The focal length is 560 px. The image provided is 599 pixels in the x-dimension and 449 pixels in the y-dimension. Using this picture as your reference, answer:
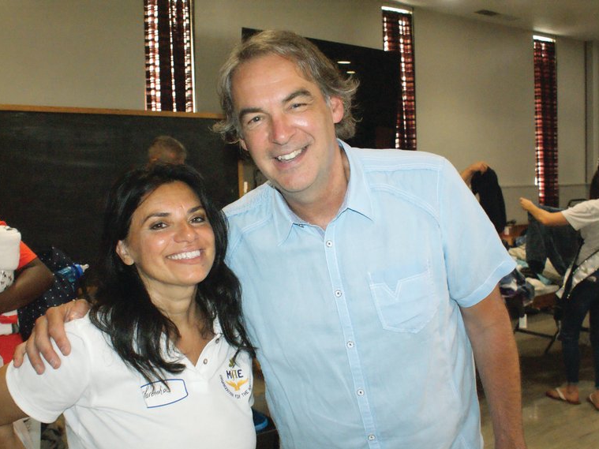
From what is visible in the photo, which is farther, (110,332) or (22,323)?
(22,323)

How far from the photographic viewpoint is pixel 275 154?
1.54 meters

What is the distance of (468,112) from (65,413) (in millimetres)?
8819

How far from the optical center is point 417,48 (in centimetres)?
852

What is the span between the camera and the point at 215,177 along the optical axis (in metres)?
5.97

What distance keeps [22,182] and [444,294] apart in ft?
14.7

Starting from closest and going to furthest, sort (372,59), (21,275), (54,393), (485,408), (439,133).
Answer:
(54,393) → (21,275) → (485,408) → (372,59) → (439,133)

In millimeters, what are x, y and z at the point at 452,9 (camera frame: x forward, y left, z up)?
(8518, -2304, 3243)

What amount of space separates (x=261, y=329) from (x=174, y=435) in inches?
14.5

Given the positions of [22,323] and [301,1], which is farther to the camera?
[301,1]

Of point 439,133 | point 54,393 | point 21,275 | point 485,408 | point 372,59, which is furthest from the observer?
point 439,133

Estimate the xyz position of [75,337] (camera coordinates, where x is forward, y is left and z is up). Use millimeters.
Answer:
(1419, 565, -284)

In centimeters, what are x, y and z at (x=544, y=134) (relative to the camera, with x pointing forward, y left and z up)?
(1059, -459, 168)

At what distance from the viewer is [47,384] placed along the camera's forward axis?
137 centimetres

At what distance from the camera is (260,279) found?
165 cm

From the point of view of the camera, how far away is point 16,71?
17.7 ft

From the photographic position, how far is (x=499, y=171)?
9.83m

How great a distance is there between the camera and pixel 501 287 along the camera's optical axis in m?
4.33

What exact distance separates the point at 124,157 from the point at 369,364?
450 centimetres

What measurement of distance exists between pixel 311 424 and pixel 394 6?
769cm

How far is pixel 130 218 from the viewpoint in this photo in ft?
5.28

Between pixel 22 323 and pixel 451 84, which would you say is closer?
pixel 22 323

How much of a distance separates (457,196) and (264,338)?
671 millimetres
